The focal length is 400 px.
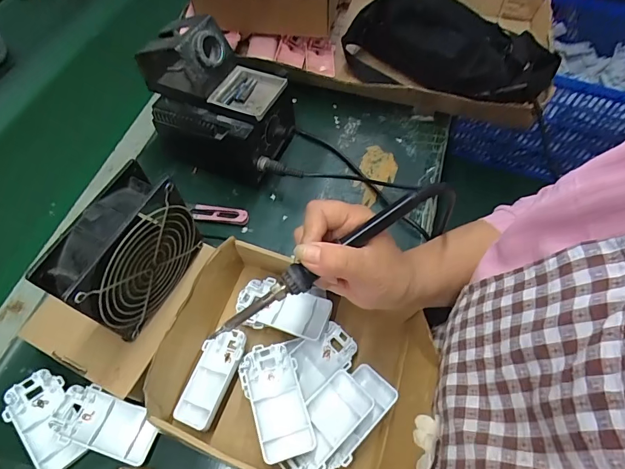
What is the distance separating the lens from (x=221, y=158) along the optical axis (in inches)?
20.02

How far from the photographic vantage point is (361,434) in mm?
348

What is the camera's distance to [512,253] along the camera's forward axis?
0.969 feet

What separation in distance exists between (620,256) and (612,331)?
44 millimetres

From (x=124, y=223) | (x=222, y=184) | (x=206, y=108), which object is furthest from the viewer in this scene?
(x=222, y=184)

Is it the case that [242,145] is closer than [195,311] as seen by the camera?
No

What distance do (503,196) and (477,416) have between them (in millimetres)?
1327

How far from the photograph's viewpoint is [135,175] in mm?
323

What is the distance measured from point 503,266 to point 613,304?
104 millimetres

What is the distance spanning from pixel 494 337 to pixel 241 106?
347 mm

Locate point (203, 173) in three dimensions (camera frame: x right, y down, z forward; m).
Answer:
(-0.145, -0.080, 0.521)

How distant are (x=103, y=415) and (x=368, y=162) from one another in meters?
0.418

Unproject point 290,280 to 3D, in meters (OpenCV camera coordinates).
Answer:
(-0.017, 0.033, 0.291)

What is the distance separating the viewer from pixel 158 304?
1.215 ft

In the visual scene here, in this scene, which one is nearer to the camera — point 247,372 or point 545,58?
point 247,372

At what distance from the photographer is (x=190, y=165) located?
0.537m

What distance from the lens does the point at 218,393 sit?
36.8cm

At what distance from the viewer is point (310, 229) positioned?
297 millimetres

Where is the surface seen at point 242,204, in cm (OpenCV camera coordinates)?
(-9.1, -3.9, 51.0)

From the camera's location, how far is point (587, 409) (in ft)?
0.627

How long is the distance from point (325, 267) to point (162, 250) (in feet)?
0.506

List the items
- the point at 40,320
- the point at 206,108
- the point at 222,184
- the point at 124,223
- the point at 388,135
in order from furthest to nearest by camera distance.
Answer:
1. the point at 388,135
2. the point at 222,184
3. the point at 206,108
4. the point at 40,320
5. the point at 124,223

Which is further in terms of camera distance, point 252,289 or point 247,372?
point 252,289
